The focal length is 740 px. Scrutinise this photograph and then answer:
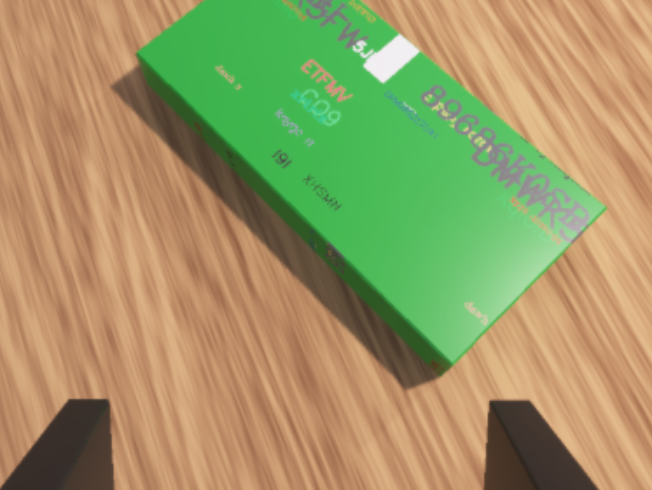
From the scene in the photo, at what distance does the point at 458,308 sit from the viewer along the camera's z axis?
10.18 inches

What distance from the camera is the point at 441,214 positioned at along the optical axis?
269mm

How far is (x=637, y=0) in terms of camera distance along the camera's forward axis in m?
0.330

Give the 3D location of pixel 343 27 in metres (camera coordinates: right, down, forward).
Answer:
(0.007, -0.087, 0.294)

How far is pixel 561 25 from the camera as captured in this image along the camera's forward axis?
0.326 m

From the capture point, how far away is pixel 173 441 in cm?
26.8

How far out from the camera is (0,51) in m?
0.318

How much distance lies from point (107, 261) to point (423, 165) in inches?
5.05

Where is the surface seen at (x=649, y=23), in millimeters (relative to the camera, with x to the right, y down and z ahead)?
(142, -97, 327)

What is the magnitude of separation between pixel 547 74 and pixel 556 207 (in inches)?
3.02

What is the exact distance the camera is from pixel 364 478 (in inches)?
10.47

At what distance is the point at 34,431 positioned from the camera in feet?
0.881

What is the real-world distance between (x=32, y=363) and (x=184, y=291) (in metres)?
0.062

